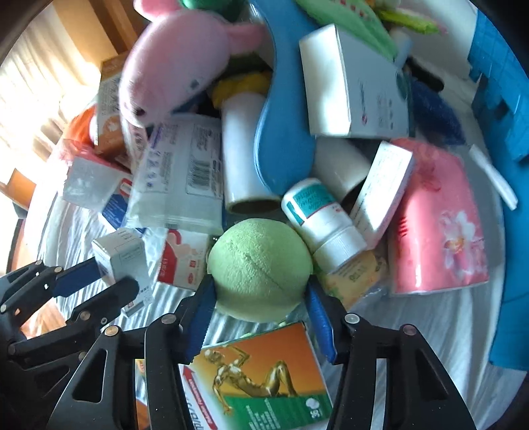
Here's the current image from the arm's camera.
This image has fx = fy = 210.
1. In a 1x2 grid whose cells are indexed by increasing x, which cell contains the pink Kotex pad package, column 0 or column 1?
column 1
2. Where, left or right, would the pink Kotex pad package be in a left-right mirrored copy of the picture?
left
